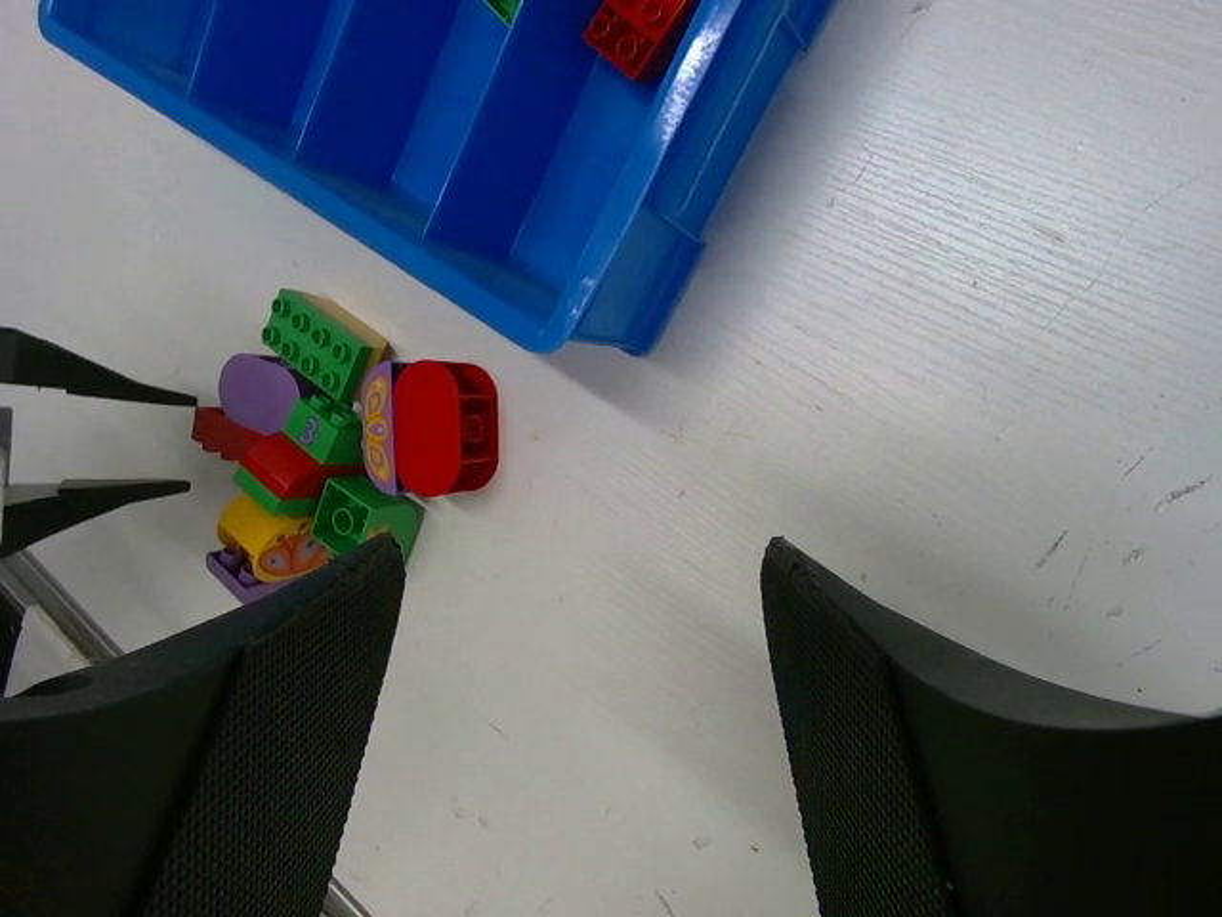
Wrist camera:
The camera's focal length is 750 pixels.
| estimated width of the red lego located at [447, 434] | 5 centimetres |
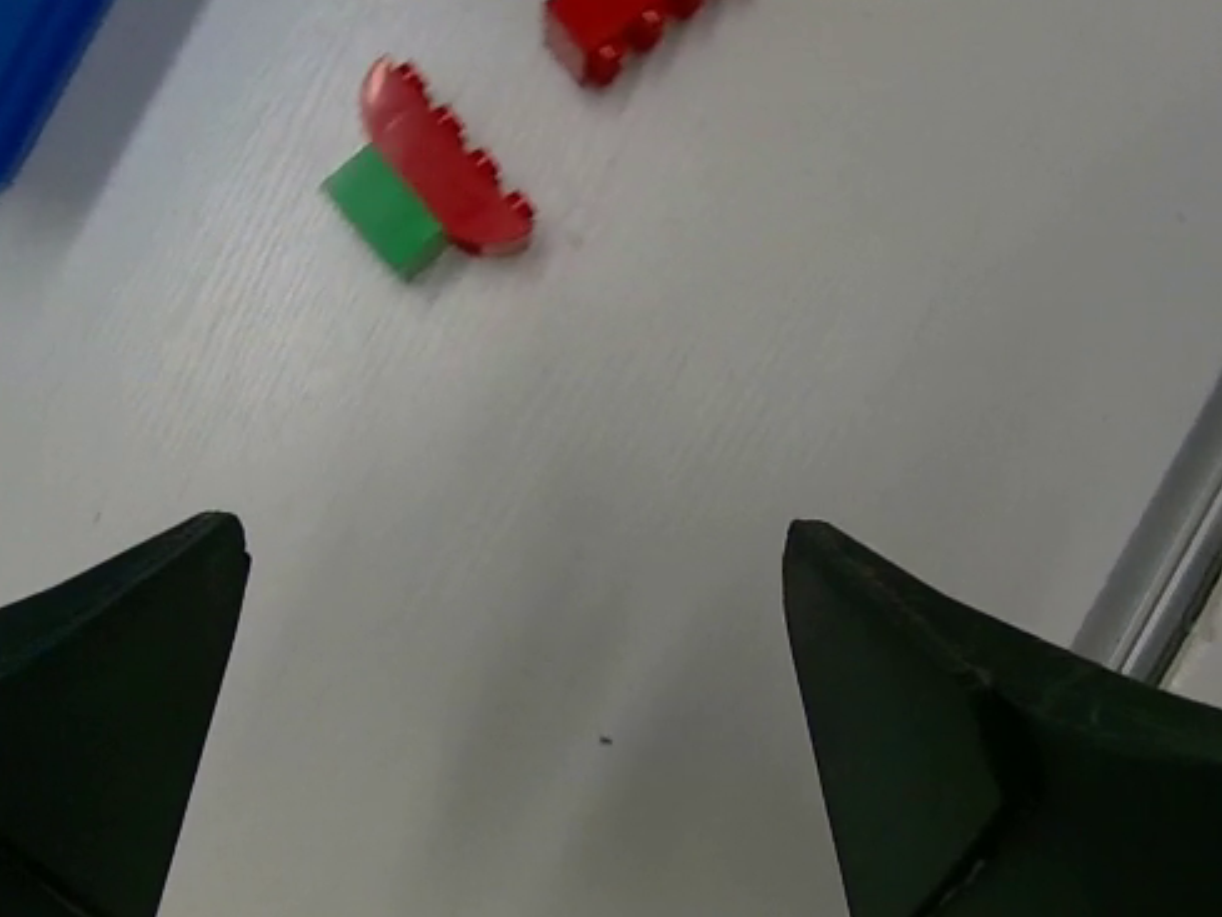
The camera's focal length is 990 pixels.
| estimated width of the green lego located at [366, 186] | 2 centimetres |
